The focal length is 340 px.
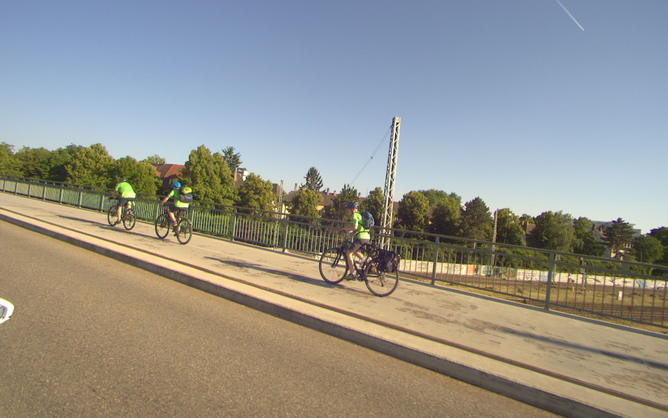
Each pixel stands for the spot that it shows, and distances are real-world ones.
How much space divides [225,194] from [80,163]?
2903 cm

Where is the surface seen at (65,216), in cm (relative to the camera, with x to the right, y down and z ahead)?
(-1037, -6, 1318)

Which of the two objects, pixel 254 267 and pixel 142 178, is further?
pixel 142 178

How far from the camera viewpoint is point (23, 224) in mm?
10403

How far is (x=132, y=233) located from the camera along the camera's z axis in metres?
10.9

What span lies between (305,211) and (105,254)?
231 feet

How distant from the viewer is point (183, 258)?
7729 mm

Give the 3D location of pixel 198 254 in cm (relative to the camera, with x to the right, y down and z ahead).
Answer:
(-335, 86, 843)

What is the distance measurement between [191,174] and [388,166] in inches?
2345

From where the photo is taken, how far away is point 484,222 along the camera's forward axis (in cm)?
7885

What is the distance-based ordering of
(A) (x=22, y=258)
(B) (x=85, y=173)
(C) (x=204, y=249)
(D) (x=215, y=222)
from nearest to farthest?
(A) (x=22, y=258) → (C) (x=204, y=249) → (D) (x=215, y=222) → (B) (x=85, y=173)

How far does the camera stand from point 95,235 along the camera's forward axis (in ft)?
30.7

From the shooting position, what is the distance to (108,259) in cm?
741

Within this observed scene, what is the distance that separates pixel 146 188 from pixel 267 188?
24.2 m

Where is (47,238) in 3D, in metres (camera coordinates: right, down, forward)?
(-7.52, 0.51, 8.97)

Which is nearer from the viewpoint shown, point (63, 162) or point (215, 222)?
point (215, 222)

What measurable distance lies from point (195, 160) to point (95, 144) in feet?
70.6

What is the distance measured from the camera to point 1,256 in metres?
6.29

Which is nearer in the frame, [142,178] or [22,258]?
[22,258]

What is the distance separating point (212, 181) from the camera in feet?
227

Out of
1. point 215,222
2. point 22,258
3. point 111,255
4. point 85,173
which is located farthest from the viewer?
point 85,173

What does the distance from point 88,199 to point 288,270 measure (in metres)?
15.9

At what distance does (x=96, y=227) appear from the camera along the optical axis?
11134mm
